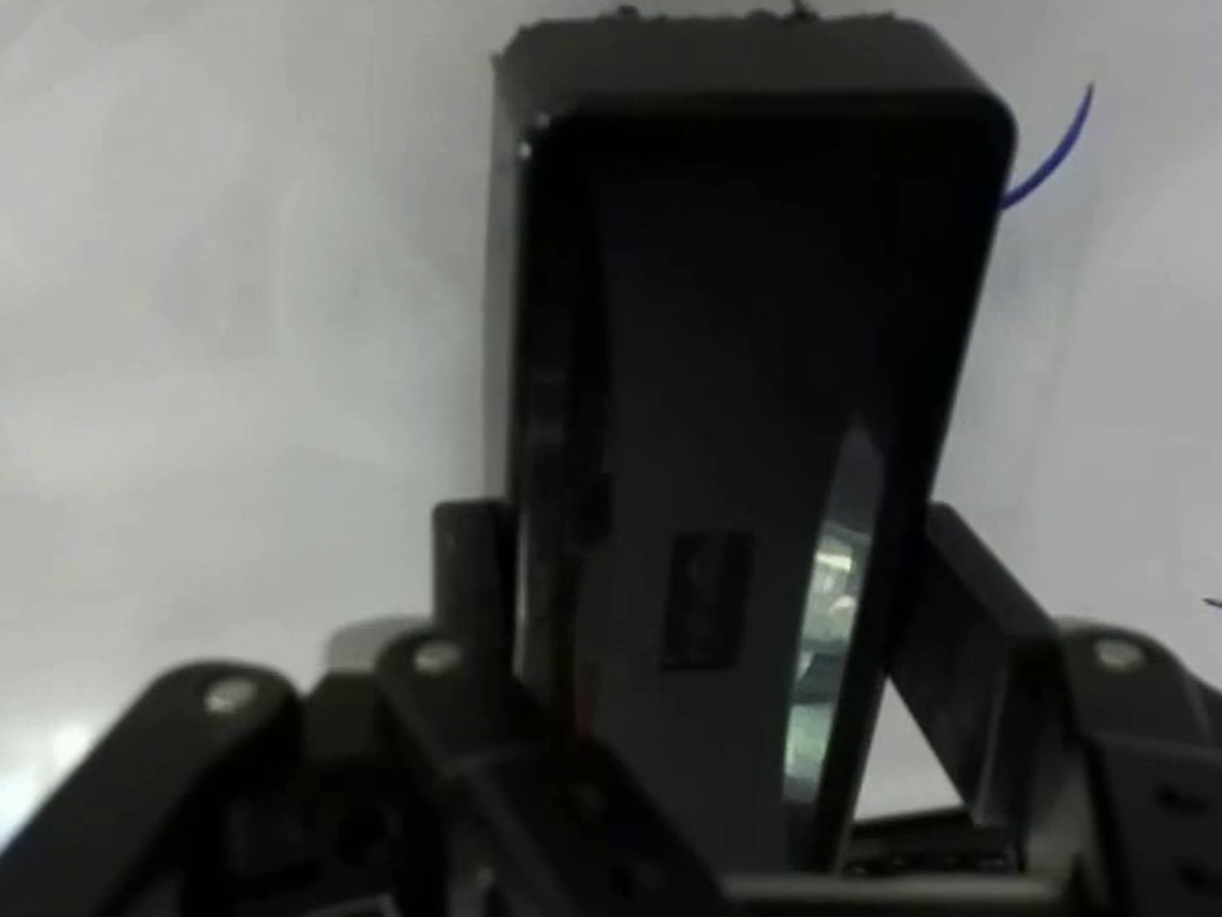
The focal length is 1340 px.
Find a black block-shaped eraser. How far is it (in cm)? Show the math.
Pixel: (744, 304)
Edges: (491, 367), (934, 475)
Size in pixels = sqrt((934 - 491)^2 + (475 - 367)^2) = 456 px
Physical size: about 5.1 cm
Distance from the camera = focal length * physical size / size in pixels = 1340 * 5.1 / 456 = 15.0 cm
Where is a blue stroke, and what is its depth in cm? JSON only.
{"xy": [1056, 154], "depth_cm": 19.6}
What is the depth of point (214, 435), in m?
0.190
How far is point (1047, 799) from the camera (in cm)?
11.5
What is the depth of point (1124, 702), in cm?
11.5
